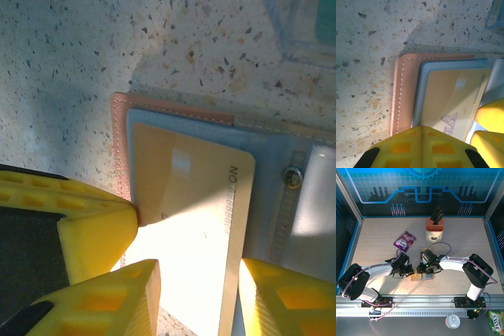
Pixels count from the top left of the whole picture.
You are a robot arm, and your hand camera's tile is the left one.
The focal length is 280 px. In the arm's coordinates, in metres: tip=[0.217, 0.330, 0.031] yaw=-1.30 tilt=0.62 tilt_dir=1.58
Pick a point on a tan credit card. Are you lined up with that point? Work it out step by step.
Tan credit card: at (194, 195)
Spot straight below the gripper: (217, 255)
Gap right in the image: about -0.009 m
Gap up in the image: about 0.022 m
Image right, in the arm's axes = (cos(yaw), sin(yaw)) = (cos(-1.30), sin(-1.30)) = (0.267, -0.964)
Image up, in the arm's axes = (-sin(yaw), cos(yaw)) = (0.964, 0.267)
Move = gap right * image right + gap up * image up = -0.009 * (0.267, -0.964) + 0.022 * (0.964, 0.267) = (0.019, 0.015) m
Target = tip + move = (0.217, 0.330) + (0.019, 0.015) = (0.236, 0.345) m
Distance to move = sqrt(0.019^2 + 0.015^2) = 0.024 m
Lined up (within 0.02 m)? 0.024 >= 0.02, so no
